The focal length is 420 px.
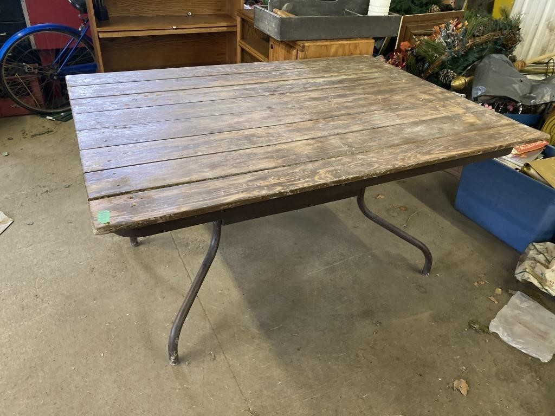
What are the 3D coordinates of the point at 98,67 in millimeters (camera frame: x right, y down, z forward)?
(-1200, -938, 2816)

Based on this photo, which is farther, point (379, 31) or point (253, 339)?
point (379, 31)

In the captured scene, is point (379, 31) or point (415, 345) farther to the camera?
point (379, 31)

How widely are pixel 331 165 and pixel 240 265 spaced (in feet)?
2.79

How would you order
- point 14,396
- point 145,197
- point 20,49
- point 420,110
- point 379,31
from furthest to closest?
1. point 20,49
2. point 379,31
3. point 420,110
4. point 14,396
5. point 145,197

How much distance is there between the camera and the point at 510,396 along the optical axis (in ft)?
4.69

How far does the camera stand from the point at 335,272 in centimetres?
188

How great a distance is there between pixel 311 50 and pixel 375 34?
1.26 ft

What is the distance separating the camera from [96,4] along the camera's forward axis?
2.69 m

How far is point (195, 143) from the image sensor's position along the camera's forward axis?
126 cm

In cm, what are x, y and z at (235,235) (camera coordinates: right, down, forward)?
(-20, 13, 205)

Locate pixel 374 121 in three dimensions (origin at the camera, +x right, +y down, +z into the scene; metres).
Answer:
(0.34, -0.30, 1.47)

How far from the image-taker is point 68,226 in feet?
6.66

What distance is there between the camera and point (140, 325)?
158 centimetres

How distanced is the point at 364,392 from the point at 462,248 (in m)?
0.99

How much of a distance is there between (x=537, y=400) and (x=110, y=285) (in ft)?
5.36

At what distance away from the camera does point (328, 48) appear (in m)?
2.15

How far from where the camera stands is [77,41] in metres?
2.90

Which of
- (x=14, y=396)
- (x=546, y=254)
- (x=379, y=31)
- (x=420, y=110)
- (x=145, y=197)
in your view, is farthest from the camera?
(x=379, y=31)

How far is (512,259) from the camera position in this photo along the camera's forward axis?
79.1 inches

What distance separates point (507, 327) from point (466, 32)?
1.60 meters

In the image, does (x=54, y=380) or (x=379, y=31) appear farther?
(x=379, y=31)

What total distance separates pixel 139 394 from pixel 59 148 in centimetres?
187
